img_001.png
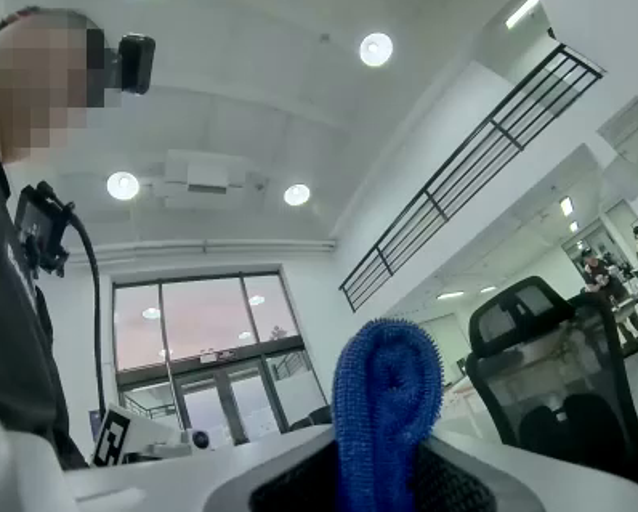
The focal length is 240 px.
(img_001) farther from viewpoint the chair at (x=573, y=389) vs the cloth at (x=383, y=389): the chair
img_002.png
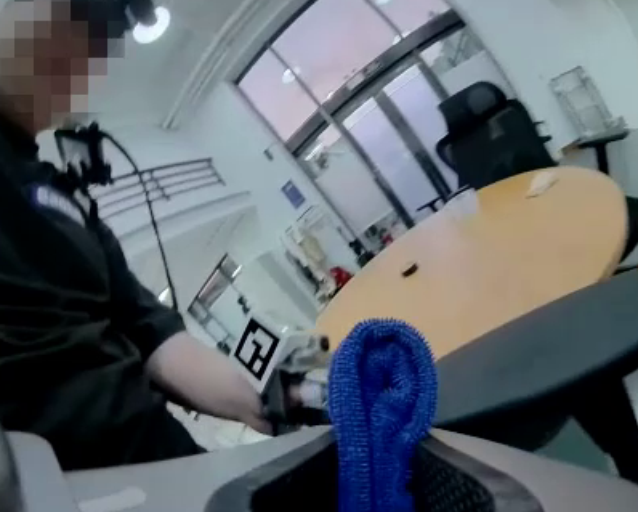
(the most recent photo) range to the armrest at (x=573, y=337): 0.10 m
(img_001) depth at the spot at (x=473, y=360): 0.69 m
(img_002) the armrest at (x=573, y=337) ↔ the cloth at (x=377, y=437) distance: 0.16 m
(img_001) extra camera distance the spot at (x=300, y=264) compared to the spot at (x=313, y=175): 0.85 m
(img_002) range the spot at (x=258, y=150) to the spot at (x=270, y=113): 0.74 m
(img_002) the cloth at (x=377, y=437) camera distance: 0.07 m
